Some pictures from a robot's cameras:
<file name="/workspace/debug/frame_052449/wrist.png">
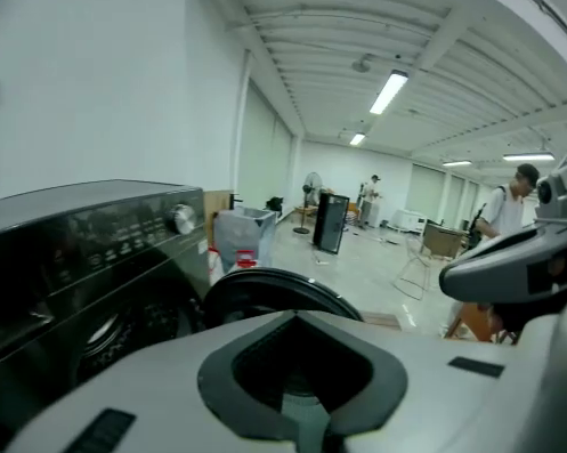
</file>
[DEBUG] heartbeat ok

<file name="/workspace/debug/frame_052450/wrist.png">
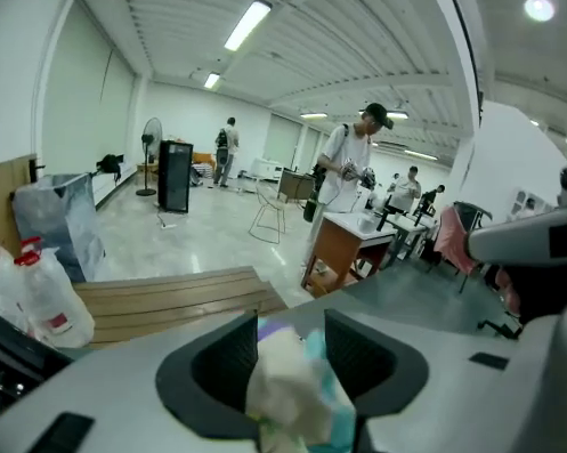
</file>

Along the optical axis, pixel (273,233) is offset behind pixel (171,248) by 3 feet.
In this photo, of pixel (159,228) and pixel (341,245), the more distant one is pixel (159,228).
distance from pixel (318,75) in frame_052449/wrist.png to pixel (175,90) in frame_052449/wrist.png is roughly 8 feet
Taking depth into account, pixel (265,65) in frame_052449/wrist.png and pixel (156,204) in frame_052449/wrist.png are 9 feet apart.
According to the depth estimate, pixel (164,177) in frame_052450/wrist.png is 8 feet from the camera.
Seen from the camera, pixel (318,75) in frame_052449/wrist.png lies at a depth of 7 feet.
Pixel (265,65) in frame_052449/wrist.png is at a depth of 6 feet.
